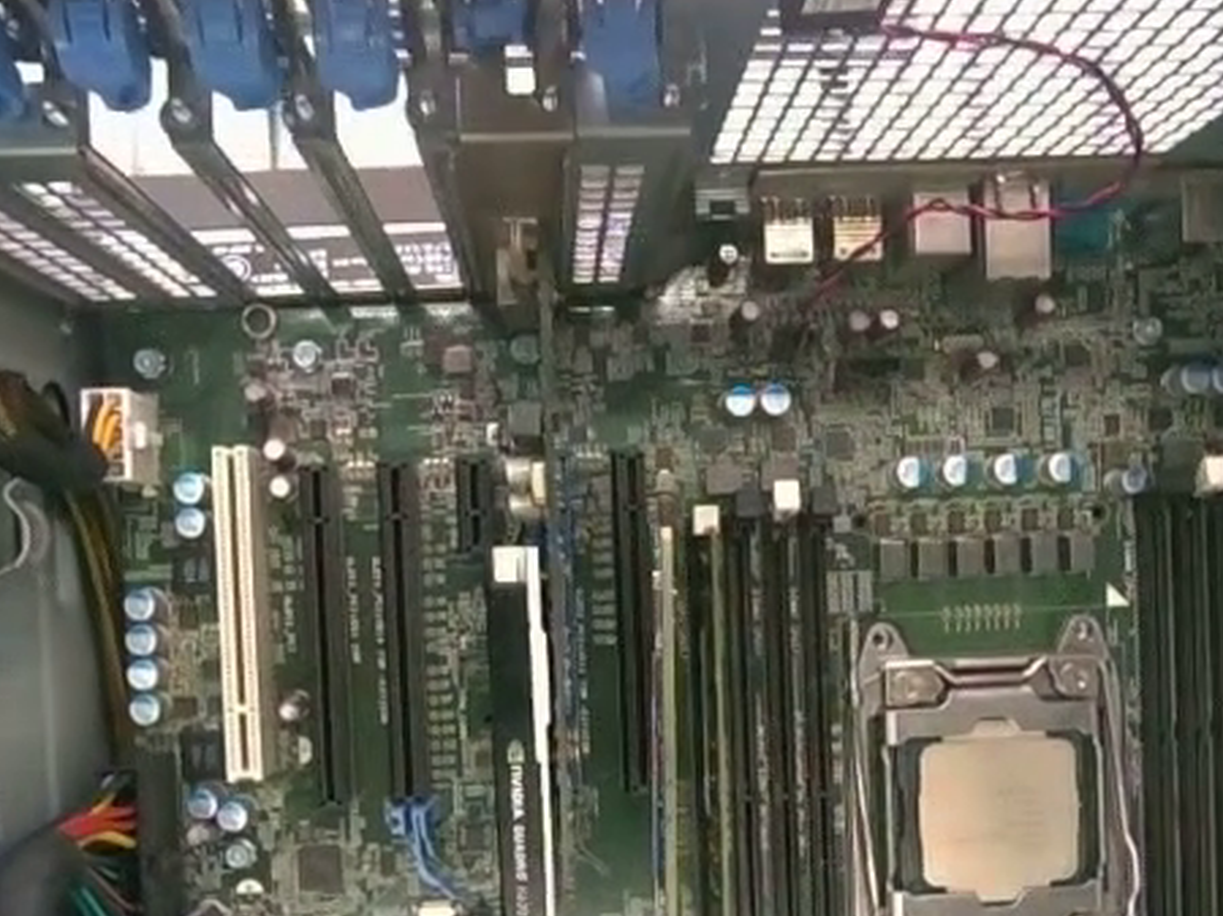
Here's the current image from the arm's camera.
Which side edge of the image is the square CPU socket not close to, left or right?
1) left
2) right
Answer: 1
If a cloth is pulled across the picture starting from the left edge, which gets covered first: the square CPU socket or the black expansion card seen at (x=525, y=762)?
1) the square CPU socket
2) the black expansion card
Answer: 2
